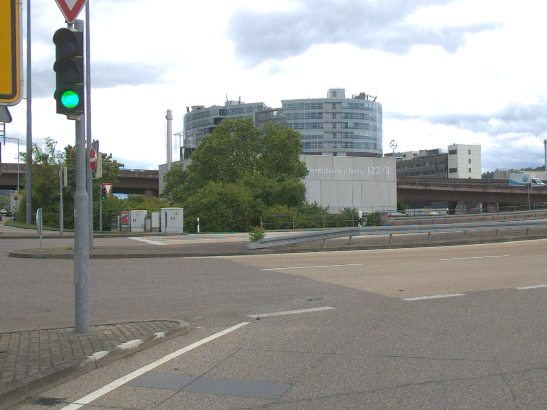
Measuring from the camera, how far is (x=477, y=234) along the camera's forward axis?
28353mm

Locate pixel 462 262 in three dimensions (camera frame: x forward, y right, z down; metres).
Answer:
(17.55, 5.39, 1.58)

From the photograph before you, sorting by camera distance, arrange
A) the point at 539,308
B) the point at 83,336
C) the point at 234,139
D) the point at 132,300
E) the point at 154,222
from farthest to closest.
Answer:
the point at 234,139 > the point at 154,222 > the point at 132,300 > the point at 539,308 > the point at 83,336

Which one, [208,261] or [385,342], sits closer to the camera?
[385,342]

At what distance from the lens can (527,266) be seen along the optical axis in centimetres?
1655

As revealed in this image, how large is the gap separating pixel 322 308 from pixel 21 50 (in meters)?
5.59

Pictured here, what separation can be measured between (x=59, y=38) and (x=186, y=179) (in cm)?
7272

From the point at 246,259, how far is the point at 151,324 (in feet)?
35.7

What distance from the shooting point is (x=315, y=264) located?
56.4 ft

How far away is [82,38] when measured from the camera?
7.13 meters

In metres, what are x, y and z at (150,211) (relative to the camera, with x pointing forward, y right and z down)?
(48.05, -9.33, 0.45)

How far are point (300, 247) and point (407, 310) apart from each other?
12.7 m

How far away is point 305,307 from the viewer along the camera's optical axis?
9.99 meters

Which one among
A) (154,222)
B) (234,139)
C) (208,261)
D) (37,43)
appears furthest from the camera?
(234,139)

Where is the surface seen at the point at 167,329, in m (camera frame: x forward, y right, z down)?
(7.79, -1.30, 1.46)

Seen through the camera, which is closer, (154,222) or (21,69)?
(21,69)

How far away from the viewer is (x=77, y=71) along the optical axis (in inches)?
280

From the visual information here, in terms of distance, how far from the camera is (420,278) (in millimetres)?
13817

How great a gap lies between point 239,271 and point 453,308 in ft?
22.7

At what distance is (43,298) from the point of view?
11.2 metres

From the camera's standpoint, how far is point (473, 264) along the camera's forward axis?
17063 mm

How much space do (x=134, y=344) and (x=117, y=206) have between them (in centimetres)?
4412

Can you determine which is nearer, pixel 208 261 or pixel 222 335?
pixel 222 335
